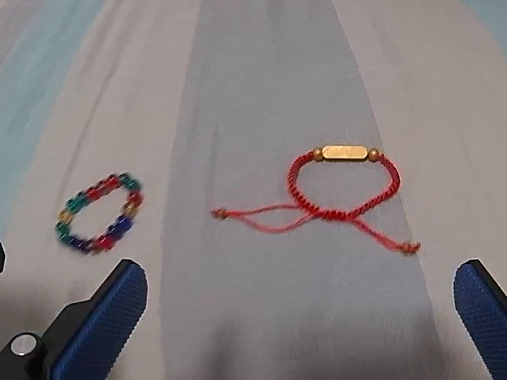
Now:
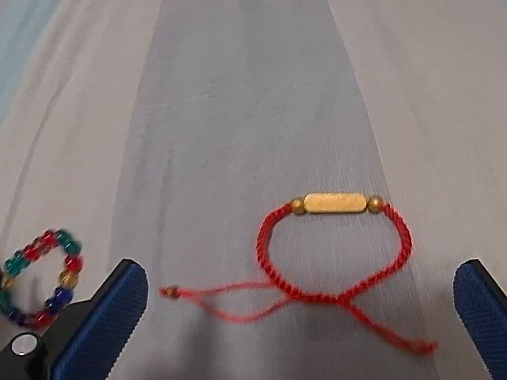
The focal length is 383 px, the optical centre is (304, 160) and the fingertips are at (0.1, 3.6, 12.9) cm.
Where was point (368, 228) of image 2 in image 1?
[368, 170]
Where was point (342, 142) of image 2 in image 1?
[349, 114]
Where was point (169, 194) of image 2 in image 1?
[217, 147]
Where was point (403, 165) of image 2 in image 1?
[394, 130]
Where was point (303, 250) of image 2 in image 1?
[322, 183]
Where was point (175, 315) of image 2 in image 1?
[224, 228]
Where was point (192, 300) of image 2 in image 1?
[237, 218]
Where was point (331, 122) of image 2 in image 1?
[341, 100]
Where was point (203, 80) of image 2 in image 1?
[240, 68]
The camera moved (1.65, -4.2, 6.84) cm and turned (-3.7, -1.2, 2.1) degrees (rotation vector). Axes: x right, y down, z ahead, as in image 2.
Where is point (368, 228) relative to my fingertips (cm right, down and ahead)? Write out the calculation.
Match in image 1: (368, 170)
Lens distortion: small
With the camera's turn undone = (368, 170) rotated by (3.7, 1.2, -2.1) degrees = (376, 143)
Disparity in y = 143 - 228 = -85 px
Pixels from centre = 143 - 160 = -17 px
Depth = (focal length * move down - pixels from centre * move ahead) / disparity = (383 * (-4.2) - (-17) * 6.84) / (-85) = (-1608.6 - (-116.28)) / (-85) = -1492.32 / (-85) = 17.6 cm
Right of the camera = (x - centre x) * depth / focal length = (368 - 304) * 17.6 / 383 = 2.9 cm
Down from the camera = (y - centre y) * depth / focal length = (228 - 160) * 17.6 / 383 = 3.1 cm
From the fingertips = (right, down, depth) - fingertips = (2.9, 3.1, 17.6) - (0.1, 3.6, 12.9) = (2.8, -0.5, 4.7) cm
Is that point where the fingertips would close? no
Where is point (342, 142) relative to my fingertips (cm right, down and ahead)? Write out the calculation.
Match in image 1: (349, 114)
Lens distortion: small
With the camera's turn undone = (349, 114) rotated by (3.7, 1.2, -2.1) degrees = (355, 87)
Disparity in y = 87 - 142 = -55 px
Pixels from centre = 87 - 160 = -73 px
Depth = (focal length * move down - pixels from centre * move ahead) / disparity = (383 * (-4.2) - (-73) * 6.84) / (-55) = (-1608.6 - (-499.32)) / (-55) = -1109.28 / (-55) = 20.2 cm
Right of the camera = (x - centre x) * depth / focal length = (342 - 304) * 20.2 / 383 = 2.0 cm
Down from the camera = (y - centre y) * depth / focal length = (142 - 160) * 20.2 / 383 = -0.9 cm
From the fingertips = (right, down, depth) - fingertips = (2.0, -0.9, 20.2) - (0.1, 3.6, 12.9) = (1.9, -4.5, 7.3) cm
Is that point where the fingertips would close? no
